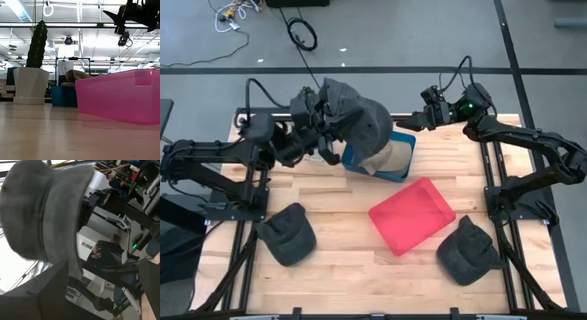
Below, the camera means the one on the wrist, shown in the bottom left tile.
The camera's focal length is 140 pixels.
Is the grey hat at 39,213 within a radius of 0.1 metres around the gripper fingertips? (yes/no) no
